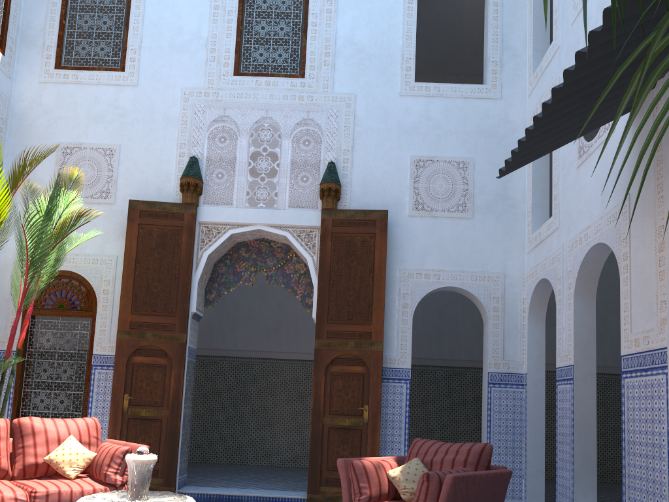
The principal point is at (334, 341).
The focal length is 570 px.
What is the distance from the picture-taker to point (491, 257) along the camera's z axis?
16.2 ft

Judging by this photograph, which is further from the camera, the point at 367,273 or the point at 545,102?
the point at 367,273

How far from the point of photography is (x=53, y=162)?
5.10 metres

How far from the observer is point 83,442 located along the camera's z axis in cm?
372

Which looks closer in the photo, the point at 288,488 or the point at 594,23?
the point at 594,23

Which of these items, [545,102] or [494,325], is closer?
[545,102]

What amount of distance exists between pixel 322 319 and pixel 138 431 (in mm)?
1778

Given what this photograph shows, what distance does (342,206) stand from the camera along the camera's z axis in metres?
5.01

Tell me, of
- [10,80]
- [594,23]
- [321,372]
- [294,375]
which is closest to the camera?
[594,23]

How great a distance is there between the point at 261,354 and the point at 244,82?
322cm

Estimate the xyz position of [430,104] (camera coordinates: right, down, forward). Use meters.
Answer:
(0.85, -2.12, 5.11)

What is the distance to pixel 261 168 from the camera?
5.06 metres

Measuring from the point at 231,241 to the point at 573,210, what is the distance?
2.84 meters

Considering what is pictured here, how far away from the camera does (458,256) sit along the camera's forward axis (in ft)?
16.2

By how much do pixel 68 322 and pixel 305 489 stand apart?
13.3 feet

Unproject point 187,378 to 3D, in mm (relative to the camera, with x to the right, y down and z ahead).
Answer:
(-1256, 314, 4902)

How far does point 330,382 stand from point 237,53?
3.10 meters

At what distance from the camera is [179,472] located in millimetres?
4770

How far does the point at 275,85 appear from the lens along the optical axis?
16.9 ft

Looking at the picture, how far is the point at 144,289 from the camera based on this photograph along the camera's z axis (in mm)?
4841

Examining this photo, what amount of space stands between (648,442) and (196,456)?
5.40m

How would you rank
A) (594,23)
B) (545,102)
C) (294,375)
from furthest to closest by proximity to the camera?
(294,375)
(594,23)
(545,102)

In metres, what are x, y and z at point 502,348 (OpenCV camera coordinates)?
(1.42, 0.06, 4.84)
